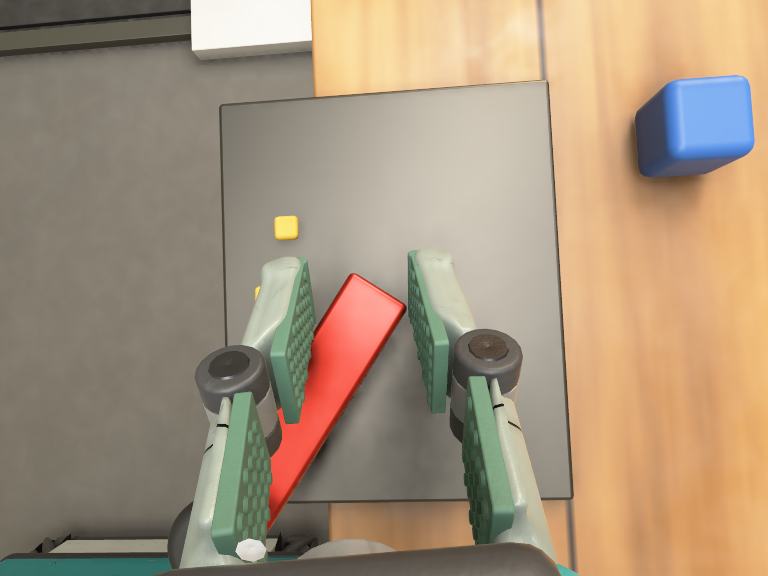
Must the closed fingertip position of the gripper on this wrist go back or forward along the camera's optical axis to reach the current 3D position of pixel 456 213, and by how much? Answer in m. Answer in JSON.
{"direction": "forward", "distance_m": 0.055}

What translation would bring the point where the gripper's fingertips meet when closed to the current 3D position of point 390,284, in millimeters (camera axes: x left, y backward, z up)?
(-9, -56, 9)

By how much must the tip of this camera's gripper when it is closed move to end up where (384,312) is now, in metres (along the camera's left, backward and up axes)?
(-0.007, -0.014, 0.000)

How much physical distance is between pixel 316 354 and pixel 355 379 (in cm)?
1.5

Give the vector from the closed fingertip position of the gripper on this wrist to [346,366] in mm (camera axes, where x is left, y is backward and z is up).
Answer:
(5, -14, -18)

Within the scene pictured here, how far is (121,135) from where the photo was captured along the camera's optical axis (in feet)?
3.313

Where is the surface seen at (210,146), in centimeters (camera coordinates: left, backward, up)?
(36.9, -99.4, 30.1)

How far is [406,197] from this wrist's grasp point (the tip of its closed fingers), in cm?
7.5

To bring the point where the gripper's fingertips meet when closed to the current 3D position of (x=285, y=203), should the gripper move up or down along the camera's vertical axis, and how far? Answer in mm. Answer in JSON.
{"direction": "up", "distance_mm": 43}

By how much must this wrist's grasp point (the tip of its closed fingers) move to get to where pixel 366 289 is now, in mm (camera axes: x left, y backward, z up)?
(-1, -14, 7)

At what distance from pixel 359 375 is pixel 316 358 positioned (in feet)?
0.049

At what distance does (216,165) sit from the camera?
0.991 m

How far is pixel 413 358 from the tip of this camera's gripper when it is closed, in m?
0.061

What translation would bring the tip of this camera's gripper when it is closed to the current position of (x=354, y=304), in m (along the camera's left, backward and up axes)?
(0.003, -0.015, 0.002)

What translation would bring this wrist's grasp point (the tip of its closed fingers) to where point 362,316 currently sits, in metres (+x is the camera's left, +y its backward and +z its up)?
(0.000, -0.014, -0.002)

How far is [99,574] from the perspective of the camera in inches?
30.30

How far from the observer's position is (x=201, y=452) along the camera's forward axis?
965 mm

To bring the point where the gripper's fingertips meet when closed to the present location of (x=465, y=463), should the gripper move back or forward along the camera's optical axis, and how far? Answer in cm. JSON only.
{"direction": "back", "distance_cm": 3.8}

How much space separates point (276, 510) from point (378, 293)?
0.251ft

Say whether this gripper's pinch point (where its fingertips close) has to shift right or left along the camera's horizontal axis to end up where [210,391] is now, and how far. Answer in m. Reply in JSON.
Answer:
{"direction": "left", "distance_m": 0.029}
